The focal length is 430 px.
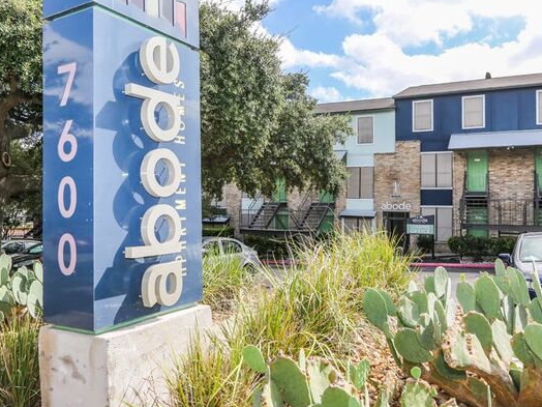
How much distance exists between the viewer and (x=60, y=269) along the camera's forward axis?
3.04 meters

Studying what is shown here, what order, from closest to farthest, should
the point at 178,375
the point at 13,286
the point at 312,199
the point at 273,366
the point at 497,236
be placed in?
the point at 273,366 < the point at 178,375 < the point at 13,286 < the point at 497,236 < the point at 312,199

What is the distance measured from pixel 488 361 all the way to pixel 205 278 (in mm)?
3592

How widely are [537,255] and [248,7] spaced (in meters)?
9.09

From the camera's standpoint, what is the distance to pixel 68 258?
3.00 metres

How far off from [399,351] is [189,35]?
308 centimetres

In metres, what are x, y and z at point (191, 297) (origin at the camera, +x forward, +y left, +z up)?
(3.76, 0.69, -0.82)

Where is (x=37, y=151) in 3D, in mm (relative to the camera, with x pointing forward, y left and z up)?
(13676, 7332, 1629)

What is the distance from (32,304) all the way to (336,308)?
283cm

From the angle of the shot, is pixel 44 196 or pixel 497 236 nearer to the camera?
pixel 44 196

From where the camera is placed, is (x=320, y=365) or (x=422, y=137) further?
(x=422, y=137)

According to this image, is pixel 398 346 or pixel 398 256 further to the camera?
pixel 398 256

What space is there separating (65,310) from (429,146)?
73.6ft

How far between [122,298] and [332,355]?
1578mm

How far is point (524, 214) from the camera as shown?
19877 millimetres

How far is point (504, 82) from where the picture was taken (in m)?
22.1

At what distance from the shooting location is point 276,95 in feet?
39.7

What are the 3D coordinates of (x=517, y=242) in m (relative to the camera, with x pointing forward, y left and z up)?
(7.56, -4.43, -0.71)

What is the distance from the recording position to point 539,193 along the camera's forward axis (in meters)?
20.1

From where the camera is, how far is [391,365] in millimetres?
3563

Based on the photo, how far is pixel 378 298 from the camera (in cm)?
309

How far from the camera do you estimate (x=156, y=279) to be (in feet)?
10.9

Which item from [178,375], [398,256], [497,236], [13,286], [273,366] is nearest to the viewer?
[273,366]
